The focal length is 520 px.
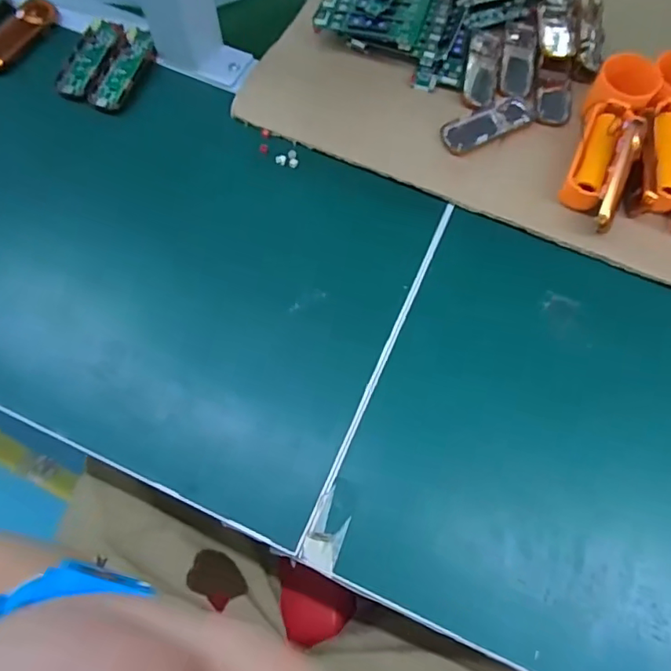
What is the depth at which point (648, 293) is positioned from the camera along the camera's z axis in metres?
0.37

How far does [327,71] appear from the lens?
430mm

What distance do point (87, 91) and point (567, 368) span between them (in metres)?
0.42

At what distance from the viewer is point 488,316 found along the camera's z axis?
1.222 feet

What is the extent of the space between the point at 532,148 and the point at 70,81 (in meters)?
0.37

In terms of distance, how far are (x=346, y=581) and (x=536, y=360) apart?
19.2 centimetres

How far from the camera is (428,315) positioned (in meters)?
0.37

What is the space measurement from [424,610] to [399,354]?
156 mm

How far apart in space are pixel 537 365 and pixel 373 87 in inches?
10.23

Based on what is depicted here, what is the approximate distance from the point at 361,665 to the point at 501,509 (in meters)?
0.20

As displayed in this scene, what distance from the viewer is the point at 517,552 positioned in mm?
318

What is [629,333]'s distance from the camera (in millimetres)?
363

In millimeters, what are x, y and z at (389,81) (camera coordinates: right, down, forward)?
(45, -213, 427)

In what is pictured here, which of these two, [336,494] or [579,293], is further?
[579,293]

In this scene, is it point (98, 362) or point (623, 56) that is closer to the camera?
point (98, 362)

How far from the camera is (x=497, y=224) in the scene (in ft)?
1.28

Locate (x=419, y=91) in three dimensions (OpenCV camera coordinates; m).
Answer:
(0.070, -0.202, 0.423)

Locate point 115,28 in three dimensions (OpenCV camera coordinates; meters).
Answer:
(-0.186, -0.261, 0.433)

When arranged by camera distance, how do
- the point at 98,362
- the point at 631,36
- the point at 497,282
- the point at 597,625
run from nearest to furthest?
1. the point at 597,625
2. the point at 98,362
3. the point at 497,282
4. the point at 631,36

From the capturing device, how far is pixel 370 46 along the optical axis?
436 millimetres

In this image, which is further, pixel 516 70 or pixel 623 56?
pixel 516 70

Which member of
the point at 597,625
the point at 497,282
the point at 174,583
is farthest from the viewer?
the point at 174,583

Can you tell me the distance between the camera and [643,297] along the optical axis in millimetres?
370
